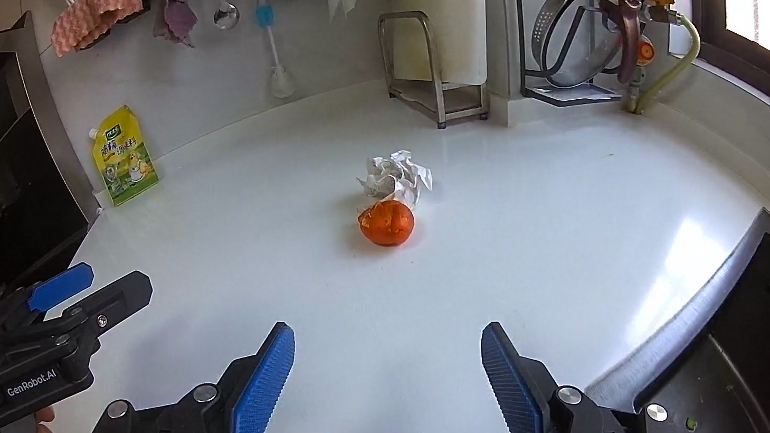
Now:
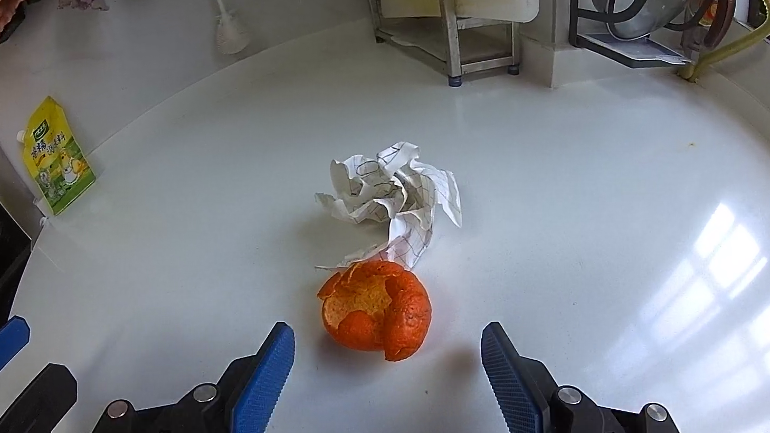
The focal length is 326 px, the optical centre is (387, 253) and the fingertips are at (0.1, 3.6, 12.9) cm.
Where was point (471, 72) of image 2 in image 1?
[453, 118]
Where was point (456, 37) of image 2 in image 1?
[441, 95]
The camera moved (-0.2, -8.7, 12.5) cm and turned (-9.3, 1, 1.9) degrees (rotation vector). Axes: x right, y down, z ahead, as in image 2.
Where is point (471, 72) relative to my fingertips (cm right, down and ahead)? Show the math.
Same point in image 1: (453, 118)
Lens distortion: too large to triangulate
Depth ≈ 25.8 cm
Right of the camera ≈ 7.7 cm
Down from the camera ≈ -16.6 cm
Offset = (right, down, depth) - fingertips = (7.7, -16.6, 25.8) - (0.1, 3.6, 12.9) = (7.6, -20.2, 12.9) cm
Would the fingertips close on that exact spot? no
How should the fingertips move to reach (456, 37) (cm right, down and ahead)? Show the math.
Same point in image 1: (441, 95)
Lens distortion: too large to triangulate
Depth ≈ 22.9 cm
Right of the camera ≈ 5.9 cm
Down from the camera ≈ -18.4 cm
Offset = (right, down, depth) - fingertips = (5.9, -18.4, 22.9) - (0.1, 3.6, 12.9) = (5.8, -22.0, 10.0) cm
Would the fingertips close on that exact spot? no
